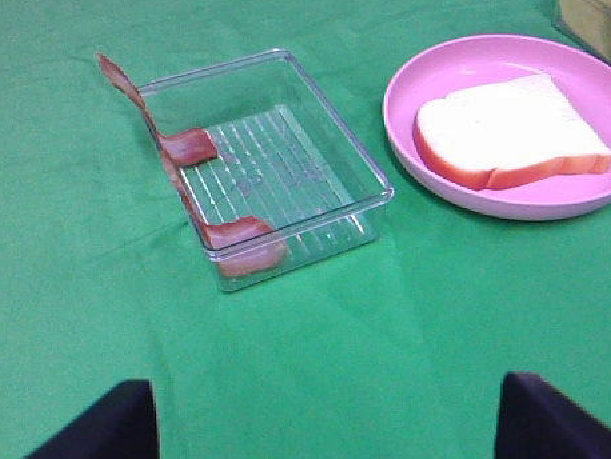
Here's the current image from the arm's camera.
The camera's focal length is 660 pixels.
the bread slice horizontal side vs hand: right
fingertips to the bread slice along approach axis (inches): 15.9
